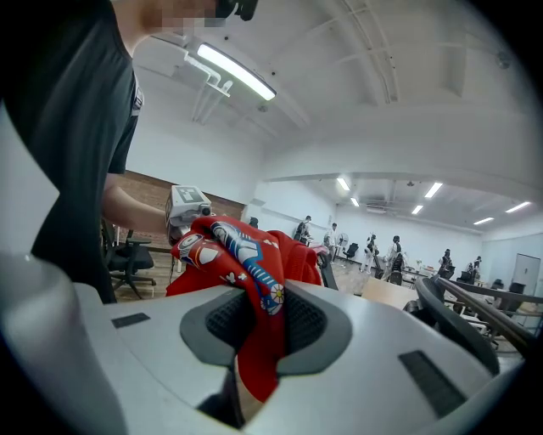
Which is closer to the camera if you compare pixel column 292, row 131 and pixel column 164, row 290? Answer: pixel column 164, row 290
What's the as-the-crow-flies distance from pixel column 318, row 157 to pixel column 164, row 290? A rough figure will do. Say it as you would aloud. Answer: three hundred fifteen centimetres
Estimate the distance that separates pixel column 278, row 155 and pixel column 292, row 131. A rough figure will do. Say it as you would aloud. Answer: sixty-five centimetres
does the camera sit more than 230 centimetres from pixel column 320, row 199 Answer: yes
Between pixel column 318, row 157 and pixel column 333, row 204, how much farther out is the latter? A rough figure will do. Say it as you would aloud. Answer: three hundred ninety centimetres
